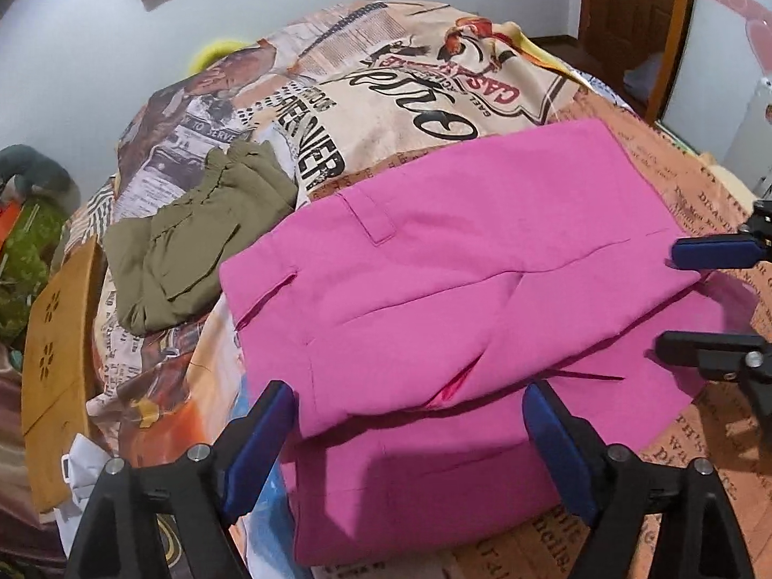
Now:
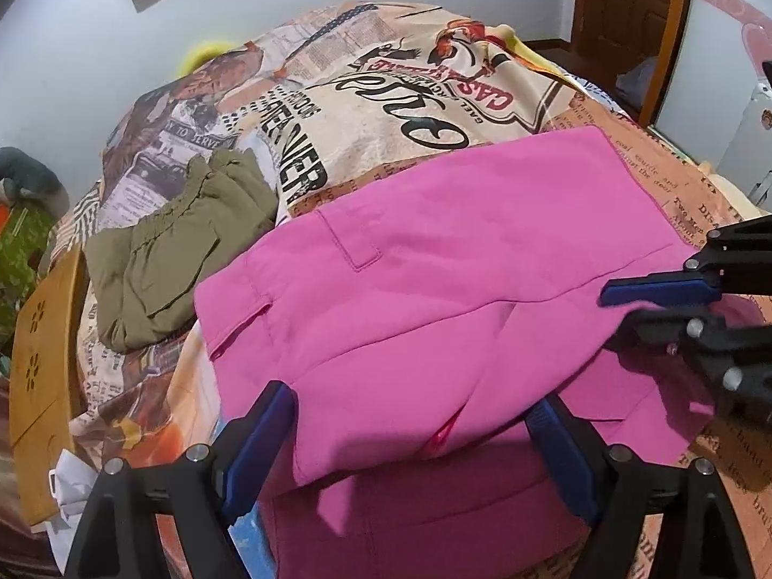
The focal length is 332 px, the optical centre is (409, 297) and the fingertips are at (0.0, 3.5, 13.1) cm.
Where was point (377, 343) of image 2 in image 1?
[395, 306]
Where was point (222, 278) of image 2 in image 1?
[247, 254]
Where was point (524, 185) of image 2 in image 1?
[529, 171]
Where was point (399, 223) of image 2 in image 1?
[415, 203]
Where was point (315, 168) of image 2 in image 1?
[333, 157]
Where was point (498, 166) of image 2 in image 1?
[506, 155]
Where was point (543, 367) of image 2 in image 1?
[550, 328]
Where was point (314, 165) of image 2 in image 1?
[332, 155]
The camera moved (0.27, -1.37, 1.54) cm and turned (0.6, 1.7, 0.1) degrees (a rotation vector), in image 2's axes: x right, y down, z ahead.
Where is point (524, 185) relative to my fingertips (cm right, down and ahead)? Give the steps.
In image 1: (529, 171)
Lens distortion: too large to triangulate
Depth: about 19.4 cm
Right of the camera: about 7.3 cm
Down from the camera: about -7.1 cm
From the fingertips = (right, down, depth) - fingertips = (7.3, -7.1, 19.4) - (0.0, 3.5, 13.1) = (7.3, -10.6, 6.3) cm
Between the fingers? no
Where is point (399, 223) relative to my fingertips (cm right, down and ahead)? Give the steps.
In image 1: (415, 203)
Lens distortion: too large to triangulate
Depth: about 17.0 cm
Right of the camera = (x - centre x) * depth / focal length = (399 - 409) * 17.0 / 332 = -0.5 cm
Down from the camera = (y - centre y) * depth / focal length = (223 - 297) * 17.0 / 332 = -3.8 cm
From the fingertips = (right, down, depth) - fingertips = (-0.5, -3.8, 17.0) - (0.0, 3.5, 13.1) = (-0.5, -7.3, 3.9) cm
Between the fingers? no
